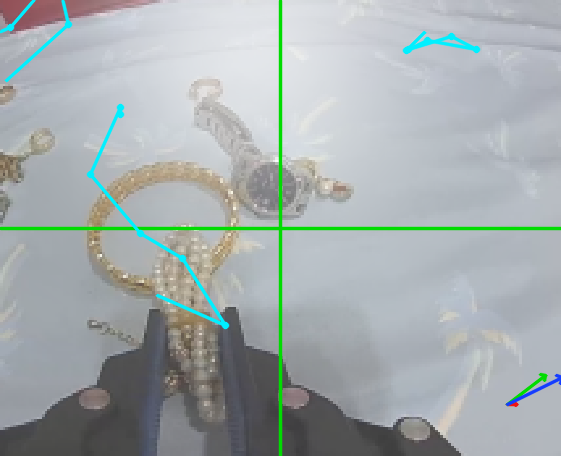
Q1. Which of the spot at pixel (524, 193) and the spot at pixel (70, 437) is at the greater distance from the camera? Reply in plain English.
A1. From the camera's viewpoint, the farther of the spot at pixel (524, 193) and the spot at pixel (70, 437) is the spot at pixel (524, 193).

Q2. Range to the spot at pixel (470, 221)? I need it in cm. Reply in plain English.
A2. The range from the camera to the spot at pixel (470, 221) is 15.4 cm.

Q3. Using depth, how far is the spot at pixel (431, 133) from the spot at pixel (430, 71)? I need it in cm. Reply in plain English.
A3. The distance from the spot at pixel (431, 133) to the spot at pixel (430, 71) is 6.1 cm.

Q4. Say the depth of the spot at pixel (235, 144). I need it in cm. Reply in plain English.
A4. From where the picture was taken, the spot at pixel (235, 144) is about 17.0 cm away.

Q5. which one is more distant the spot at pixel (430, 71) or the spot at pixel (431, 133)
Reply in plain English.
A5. Comparing the spot at pixel (430, 71) with the spot at pixel (431, 133), the object at greater depth is the spot at pixel (430, 71).

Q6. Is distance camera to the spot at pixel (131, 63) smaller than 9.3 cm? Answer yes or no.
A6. no

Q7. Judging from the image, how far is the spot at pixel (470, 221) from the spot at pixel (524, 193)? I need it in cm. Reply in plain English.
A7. The spot at pixel (470, 221) and the spot at pixel (524, 193) are 4.1 cm apart.

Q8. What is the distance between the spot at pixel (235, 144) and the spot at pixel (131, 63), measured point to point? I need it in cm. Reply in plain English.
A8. The spot at pixel (131, 63) lies at a distance from the spot at pixel (235, 144) of about 11.1 cm.

